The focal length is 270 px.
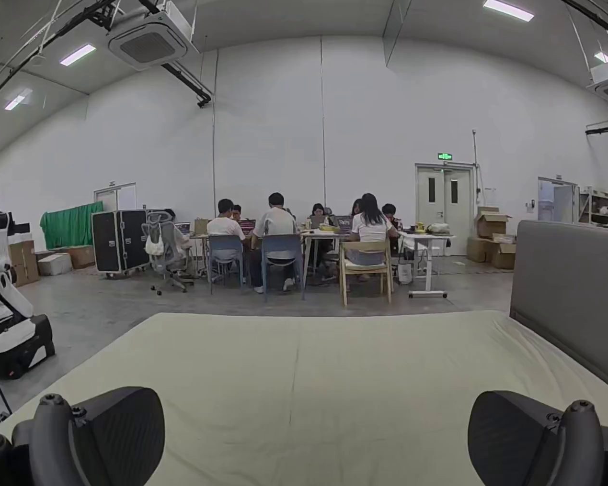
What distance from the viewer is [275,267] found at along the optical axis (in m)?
3.56

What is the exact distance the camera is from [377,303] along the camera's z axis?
298.8 cm

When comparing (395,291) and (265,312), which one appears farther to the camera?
(395,291)

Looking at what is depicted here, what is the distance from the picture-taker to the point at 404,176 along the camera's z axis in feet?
18.85

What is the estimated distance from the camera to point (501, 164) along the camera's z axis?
5438mm

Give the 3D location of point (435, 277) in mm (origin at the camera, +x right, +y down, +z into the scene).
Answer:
(2153, 545, 4113)

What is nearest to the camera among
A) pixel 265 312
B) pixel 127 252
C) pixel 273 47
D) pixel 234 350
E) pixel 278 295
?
pixel 234 350

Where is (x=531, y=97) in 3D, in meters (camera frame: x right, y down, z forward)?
(6.087, -4.168, 5.024)

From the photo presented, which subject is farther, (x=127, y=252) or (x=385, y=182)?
(x=385, y=182)

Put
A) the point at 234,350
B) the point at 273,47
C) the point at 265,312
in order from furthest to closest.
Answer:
1. the point at 273,47
2. the point at 265,312
3. the point at 234,350

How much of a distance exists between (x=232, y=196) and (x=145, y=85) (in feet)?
14.24

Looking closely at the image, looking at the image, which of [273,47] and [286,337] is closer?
[286,337]

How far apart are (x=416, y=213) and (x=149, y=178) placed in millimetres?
6619

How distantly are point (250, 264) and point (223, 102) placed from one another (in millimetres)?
4513

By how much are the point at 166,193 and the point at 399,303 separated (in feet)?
19.60

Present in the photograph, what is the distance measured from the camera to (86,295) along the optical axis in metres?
3.47

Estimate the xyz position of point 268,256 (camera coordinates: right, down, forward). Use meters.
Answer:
(-0.411, 0.156, 3.140)

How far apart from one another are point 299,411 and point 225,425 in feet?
0.68

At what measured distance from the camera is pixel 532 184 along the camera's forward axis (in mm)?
5388

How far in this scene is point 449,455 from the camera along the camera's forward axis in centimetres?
43.0

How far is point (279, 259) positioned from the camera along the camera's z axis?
3.20 meters

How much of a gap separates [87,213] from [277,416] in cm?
858.1

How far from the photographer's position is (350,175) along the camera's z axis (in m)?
5.85
